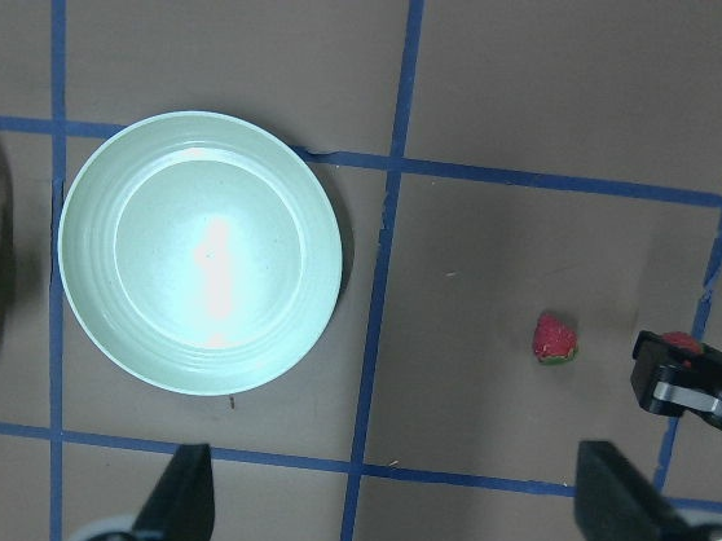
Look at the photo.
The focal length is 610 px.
> Should the camera pan left to bring the plate located at 199,246 to the centre of the shot?
[A] yes
[B] no
A
> After a vertical flip of this frame, where would the red strawberry located at 555,339 appear: left or right?
[A] left
[B] right
B
